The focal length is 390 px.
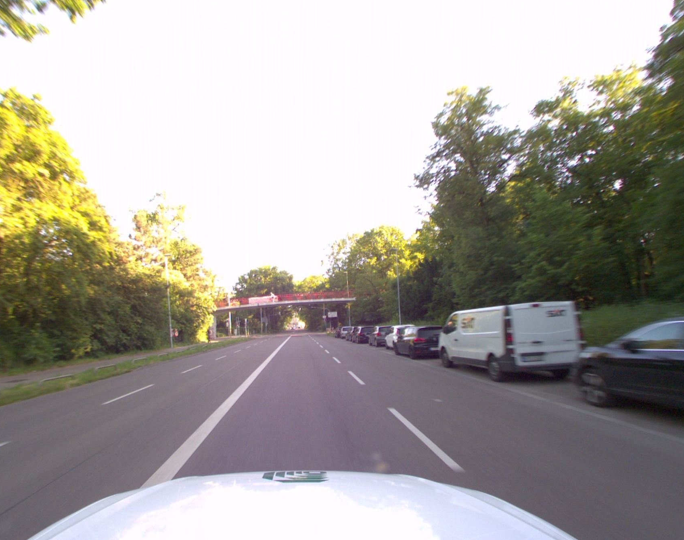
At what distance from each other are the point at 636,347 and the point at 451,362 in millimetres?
7319

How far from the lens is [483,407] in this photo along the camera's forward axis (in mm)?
7288

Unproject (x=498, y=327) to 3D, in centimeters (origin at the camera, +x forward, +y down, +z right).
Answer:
(1041, 149, 387)

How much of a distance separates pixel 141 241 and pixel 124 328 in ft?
39.5

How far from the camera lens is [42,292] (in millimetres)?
15785

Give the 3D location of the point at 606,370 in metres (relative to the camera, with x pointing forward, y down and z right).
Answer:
(7.10, 1.72, 4.39)

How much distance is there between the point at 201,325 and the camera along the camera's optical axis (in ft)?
150

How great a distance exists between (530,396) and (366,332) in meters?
24.6

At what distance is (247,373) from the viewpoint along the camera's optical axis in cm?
1237

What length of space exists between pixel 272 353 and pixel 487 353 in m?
13.5

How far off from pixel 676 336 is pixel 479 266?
49.7ft

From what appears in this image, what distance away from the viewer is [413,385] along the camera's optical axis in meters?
9.83

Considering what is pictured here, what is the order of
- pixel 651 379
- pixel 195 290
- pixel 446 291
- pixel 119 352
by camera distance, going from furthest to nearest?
pixel 195 290 > pixel 446 291 > pixel 119 352 > pixel 651 379

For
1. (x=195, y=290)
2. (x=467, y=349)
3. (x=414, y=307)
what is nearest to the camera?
(x=467, y=349)

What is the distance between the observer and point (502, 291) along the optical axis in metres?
20.8

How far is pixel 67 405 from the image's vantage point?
796 cm

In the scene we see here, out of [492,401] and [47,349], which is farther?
[47,349]

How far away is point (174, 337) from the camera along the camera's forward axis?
3864cm

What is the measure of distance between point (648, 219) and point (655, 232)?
97cm

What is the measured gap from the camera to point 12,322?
1678 centimetres

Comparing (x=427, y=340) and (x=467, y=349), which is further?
(x=427, y=340)

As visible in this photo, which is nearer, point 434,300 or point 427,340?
point 427,340

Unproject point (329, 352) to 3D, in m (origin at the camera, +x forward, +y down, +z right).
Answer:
(21.85, 4.66, -0.82)
